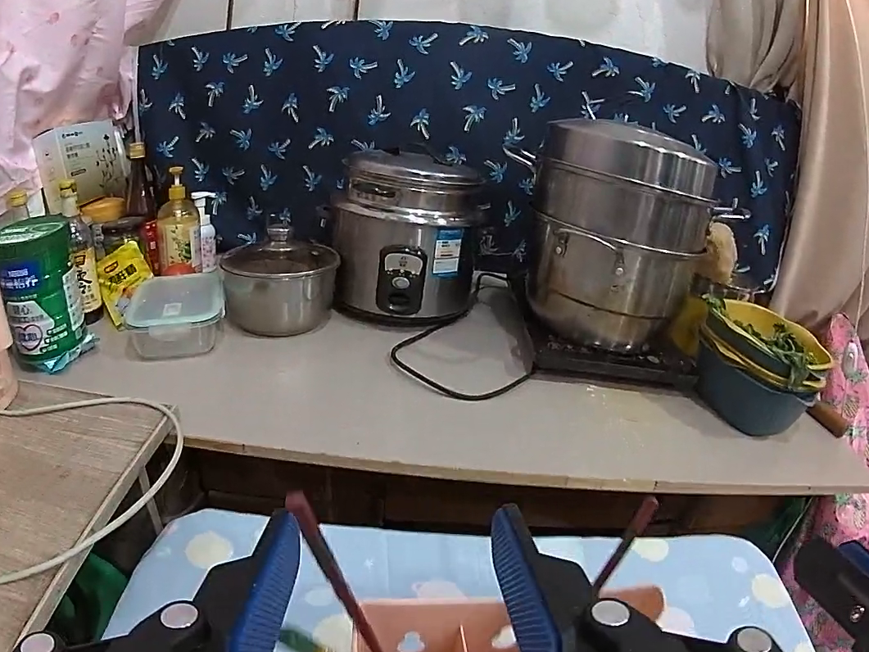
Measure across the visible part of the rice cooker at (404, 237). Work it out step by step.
Actual size ≈ 22.8 cm
Edges: (333, 224), (475, 251)
Apparent size = √((475 - 333)² + (251 - 224)²) = 145 px
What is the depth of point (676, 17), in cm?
78.1
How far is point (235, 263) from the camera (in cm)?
72.8
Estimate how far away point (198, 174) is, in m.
0.99
